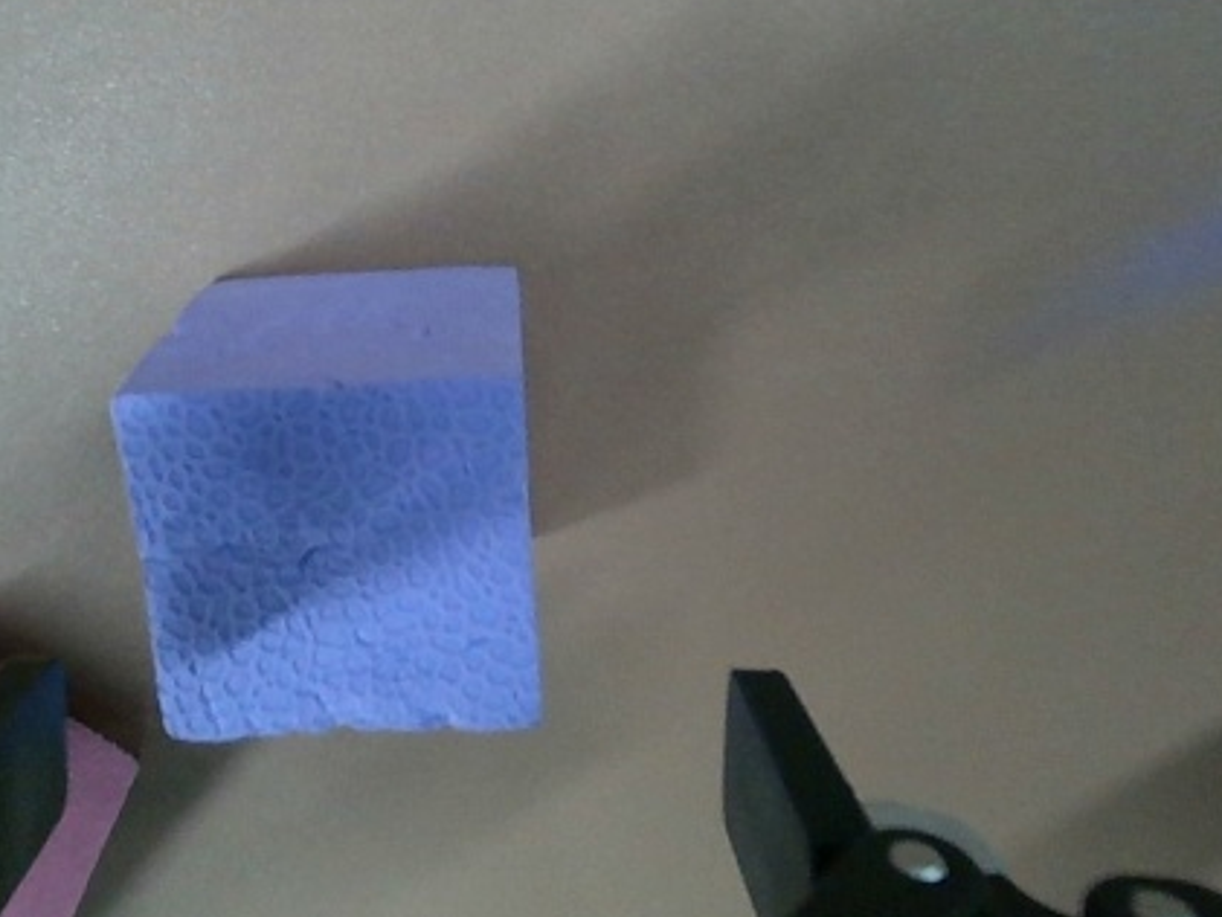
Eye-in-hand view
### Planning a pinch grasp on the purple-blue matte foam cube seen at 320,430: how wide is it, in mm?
57 mm

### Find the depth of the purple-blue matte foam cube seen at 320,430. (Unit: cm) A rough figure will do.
16 cm

